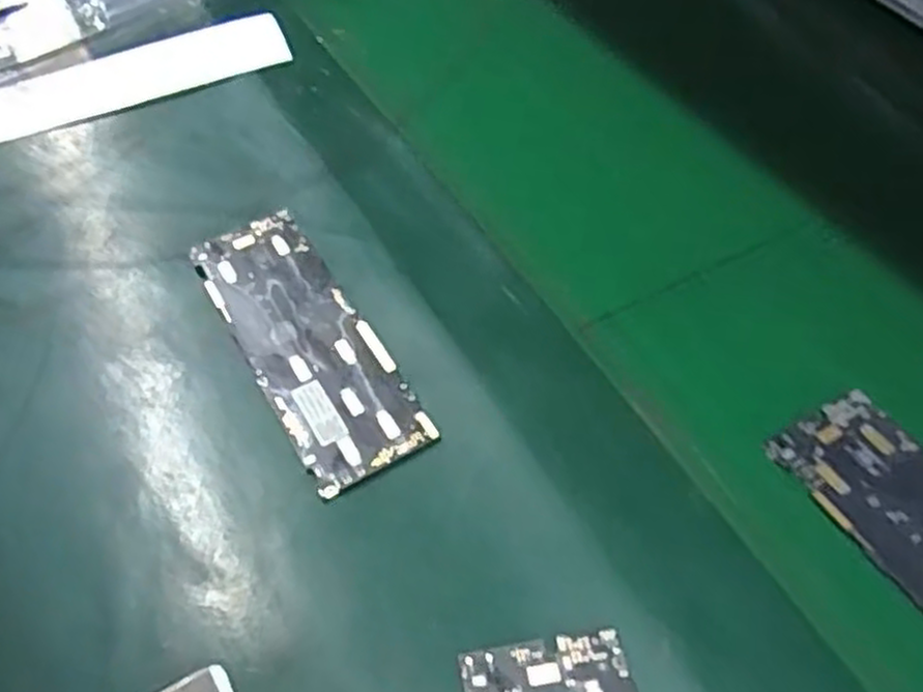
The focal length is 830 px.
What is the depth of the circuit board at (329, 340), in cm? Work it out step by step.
Opposite edges: (248, 225), (384, 471)
Real span ≈ 10.4 cm
Span in the image = √((384 - 248)² + (471 - 225)²) = 281 px
Distance = focal length × real span / span in the image = 830 × 10.4 / 281 = 30.7 cm
